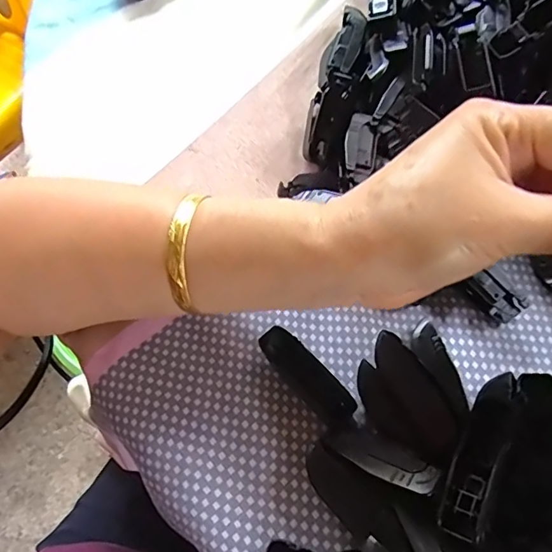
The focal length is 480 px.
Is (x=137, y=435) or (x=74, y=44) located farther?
(x=74, y=44)

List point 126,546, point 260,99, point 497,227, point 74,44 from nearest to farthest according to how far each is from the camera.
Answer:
point 497,227, point 260,99, point 74,44, point 126,546

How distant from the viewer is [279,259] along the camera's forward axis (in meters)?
0.18

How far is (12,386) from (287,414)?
1.07m

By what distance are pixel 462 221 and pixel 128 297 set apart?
0.15m

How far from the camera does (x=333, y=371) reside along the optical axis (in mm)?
243

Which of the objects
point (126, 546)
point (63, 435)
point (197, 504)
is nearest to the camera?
point (197, 504)

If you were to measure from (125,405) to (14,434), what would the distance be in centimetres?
95.0

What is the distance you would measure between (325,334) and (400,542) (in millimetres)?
99

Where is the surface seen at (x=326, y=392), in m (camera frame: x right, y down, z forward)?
(0.024, 0.056, 0.231)

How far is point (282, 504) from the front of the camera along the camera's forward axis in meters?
0.22

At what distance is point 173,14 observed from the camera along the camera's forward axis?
382 mm

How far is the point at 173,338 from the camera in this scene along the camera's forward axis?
25.2 cm

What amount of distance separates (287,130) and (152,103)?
0.18 metres

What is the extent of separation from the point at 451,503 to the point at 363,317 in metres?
0.10

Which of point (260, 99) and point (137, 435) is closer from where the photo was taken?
point (137, 435)

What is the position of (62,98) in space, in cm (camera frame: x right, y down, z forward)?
(-16.5, -13.7, 37.3)

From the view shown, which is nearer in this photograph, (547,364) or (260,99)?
(547,364)

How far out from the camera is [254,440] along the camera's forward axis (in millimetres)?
229

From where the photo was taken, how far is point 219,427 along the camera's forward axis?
23.2cm

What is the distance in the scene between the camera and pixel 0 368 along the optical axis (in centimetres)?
109.5

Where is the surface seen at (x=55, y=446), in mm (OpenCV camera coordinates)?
(-463, 356, 1012)

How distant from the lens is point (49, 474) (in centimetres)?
98.8
